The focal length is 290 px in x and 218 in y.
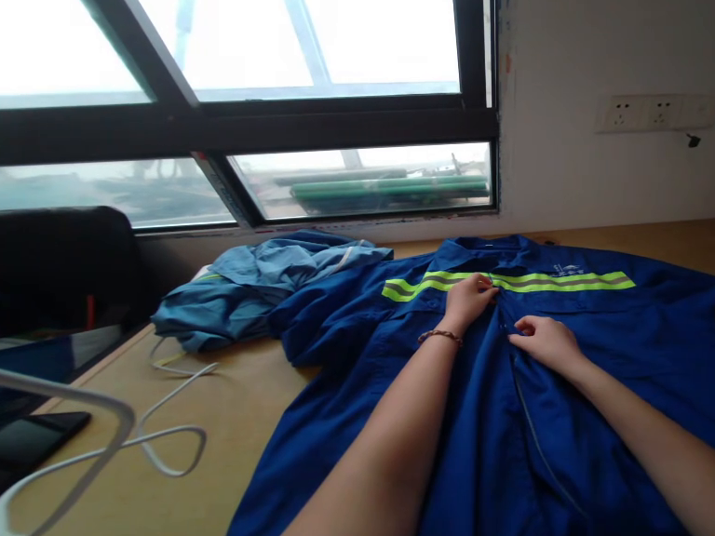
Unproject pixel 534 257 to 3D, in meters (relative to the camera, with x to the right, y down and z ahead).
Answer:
(0.344, -0.021, 0.515)

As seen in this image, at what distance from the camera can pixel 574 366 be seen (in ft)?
0.878

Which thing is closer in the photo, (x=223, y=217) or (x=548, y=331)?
(x=548, y=331)

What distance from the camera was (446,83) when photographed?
502 mm

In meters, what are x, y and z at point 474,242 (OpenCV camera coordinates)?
(0.250, -0.070, 0.618)

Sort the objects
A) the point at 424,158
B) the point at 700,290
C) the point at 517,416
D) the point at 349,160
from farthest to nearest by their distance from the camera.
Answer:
the point at 349,160
the point at 424,158
the point at 700,290
the point at 517,416

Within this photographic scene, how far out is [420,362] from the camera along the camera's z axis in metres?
0.322

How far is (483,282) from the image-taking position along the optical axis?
18.35 inches

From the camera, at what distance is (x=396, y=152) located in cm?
119.6

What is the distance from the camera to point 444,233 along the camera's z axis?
2.264 ft

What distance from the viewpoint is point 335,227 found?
76.0 centimetres

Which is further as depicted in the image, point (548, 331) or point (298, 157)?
point (298, 157)

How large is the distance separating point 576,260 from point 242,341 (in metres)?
0.593

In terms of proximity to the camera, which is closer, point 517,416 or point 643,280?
point 517,416

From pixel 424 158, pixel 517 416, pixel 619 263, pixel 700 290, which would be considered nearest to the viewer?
pixel 517 416

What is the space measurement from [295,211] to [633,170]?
93.2 cm

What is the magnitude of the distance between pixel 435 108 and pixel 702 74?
20.74 inches

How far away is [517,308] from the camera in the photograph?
413 millimetres

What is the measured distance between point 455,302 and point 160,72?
0.686m

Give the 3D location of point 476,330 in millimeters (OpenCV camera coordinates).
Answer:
(156, 116, 386)

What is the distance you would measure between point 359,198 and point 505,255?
392 mm

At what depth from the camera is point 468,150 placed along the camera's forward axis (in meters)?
0.987

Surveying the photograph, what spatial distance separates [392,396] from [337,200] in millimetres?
589
